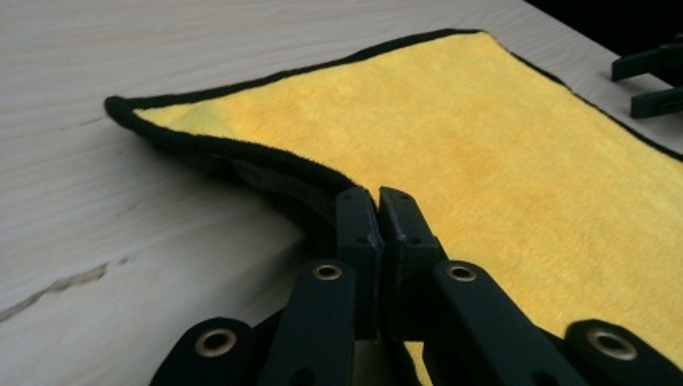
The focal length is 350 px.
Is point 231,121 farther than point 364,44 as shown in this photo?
No

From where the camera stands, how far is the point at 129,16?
0.780 feet

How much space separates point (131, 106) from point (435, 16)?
1.090 ft

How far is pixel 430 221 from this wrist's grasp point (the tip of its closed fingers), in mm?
82

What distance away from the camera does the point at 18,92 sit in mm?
172

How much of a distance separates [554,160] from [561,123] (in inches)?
2.37

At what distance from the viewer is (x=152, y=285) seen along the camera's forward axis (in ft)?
0.43

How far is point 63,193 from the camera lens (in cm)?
14.4

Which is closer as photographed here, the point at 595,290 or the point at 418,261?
the point at 418,261

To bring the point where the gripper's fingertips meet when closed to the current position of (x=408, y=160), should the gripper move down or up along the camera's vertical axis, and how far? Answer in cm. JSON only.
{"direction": "up", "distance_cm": 2.6}

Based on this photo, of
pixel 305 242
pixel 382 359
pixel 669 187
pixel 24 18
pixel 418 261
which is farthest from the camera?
pixel 669 187

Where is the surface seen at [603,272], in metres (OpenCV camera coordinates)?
(0.148, 0.045, 0.194)

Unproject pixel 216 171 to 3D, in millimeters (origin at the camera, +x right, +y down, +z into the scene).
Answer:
(-61, -10, 172)

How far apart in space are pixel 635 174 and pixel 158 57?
358mm

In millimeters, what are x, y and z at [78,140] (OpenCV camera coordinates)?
(-123, -24, 163)

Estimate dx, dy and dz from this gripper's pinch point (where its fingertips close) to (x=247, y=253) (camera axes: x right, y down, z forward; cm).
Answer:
(-5.0, 1.9, 3.6)

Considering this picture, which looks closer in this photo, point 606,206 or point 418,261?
point 418,261

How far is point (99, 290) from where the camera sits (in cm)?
12.4

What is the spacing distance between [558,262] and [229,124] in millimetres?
196

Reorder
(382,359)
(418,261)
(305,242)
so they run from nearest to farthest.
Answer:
(418,261) < (382,359) < (305,242)

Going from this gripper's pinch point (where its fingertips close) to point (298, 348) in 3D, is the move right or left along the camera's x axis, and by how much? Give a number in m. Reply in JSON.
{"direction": "left", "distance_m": 0.017}

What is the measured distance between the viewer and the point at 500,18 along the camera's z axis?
43.9cm

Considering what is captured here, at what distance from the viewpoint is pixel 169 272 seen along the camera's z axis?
5.31 inches

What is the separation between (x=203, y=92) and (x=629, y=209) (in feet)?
0.96

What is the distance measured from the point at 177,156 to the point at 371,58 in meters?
0.18

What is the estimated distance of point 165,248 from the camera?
0.14 metres

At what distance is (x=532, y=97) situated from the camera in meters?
0.31
